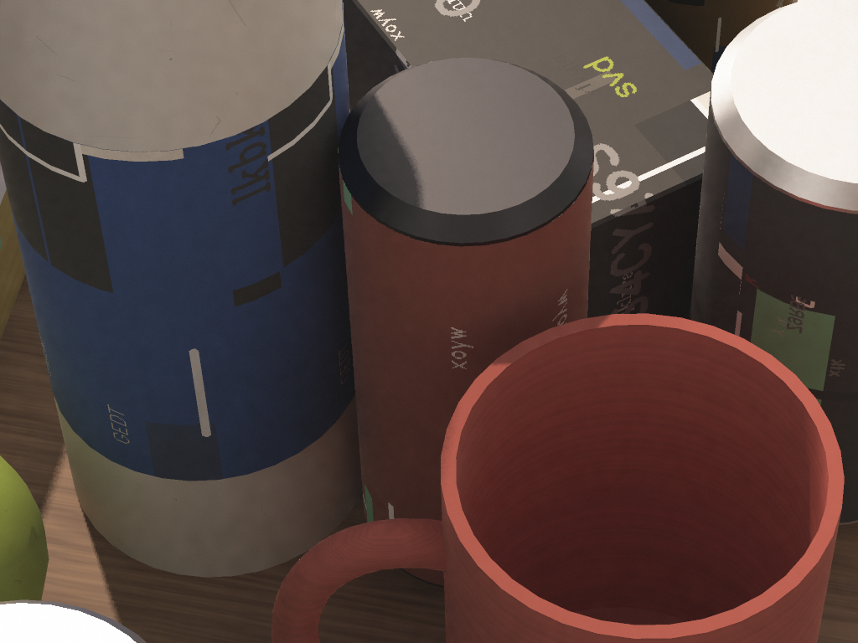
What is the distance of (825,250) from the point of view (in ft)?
1.725

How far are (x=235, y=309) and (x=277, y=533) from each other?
3.38 inches

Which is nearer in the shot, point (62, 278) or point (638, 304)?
point (62, 278)

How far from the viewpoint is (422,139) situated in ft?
1.668

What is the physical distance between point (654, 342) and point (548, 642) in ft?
0.244

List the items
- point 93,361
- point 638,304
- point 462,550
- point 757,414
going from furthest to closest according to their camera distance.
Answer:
point 638,304
point 93,361
point 757,414
point 462,550

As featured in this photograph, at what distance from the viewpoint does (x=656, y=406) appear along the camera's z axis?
1.729 ft

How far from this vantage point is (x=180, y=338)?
1.740 feet

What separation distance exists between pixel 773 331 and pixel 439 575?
0.102 metres

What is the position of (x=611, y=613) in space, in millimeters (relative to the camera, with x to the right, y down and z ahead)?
(43, 69, 587)

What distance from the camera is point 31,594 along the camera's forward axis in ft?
1.846

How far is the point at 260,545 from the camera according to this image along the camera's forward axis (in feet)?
1.949

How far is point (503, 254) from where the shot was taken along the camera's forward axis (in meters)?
0.499

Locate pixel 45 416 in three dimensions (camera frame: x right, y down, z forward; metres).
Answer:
(-0.098, 0.024, 0.634)

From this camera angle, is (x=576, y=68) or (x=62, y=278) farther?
(x=576, y=68)

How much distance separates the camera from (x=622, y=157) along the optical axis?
59.0cm

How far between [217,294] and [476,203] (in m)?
0.062
